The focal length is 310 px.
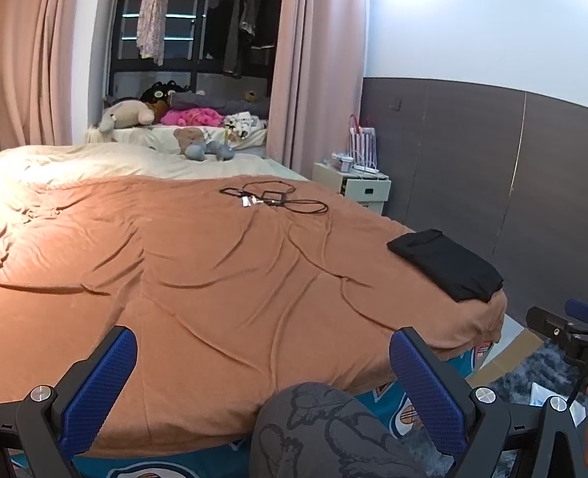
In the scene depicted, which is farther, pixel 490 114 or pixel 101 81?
pixel 101 81

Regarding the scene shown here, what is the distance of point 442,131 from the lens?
1.628 m

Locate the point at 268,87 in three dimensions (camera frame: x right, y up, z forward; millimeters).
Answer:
(-217, 1502, 2787)

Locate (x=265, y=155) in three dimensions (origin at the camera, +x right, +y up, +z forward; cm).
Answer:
(-18.6, 56.0, 202.2)

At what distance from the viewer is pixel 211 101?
76.84 inches

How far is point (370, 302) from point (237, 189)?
0.726 meters

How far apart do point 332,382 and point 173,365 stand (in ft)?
0.711

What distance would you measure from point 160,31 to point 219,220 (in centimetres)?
181.3

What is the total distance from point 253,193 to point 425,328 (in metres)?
0.776

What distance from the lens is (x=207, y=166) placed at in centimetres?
147.2

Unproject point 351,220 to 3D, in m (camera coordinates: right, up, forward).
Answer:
(0.181, 0.059, 0.958)

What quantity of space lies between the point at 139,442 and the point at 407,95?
7.143ft

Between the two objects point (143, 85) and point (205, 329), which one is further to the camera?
point (143, 85)

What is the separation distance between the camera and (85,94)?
1.332 meters

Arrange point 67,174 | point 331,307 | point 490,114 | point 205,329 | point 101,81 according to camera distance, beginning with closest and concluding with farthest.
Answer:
point 205,329 < point 331,307 < point 67,174 < point 490,114 < point 101,81

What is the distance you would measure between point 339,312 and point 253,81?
9.019 feet

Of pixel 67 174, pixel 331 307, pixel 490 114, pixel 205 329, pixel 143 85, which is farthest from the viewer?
pixel 143 85

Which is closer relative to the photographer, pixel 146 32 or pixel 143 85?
pixel 146 32

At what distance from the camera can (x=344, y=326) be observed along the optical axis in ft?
1.628

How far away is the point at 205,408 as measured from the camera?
309mm

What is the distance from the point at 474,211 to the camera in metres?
1.505

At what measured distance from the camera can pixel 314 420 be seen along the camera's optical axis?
0.262m

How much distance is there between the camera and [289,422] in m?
0.268
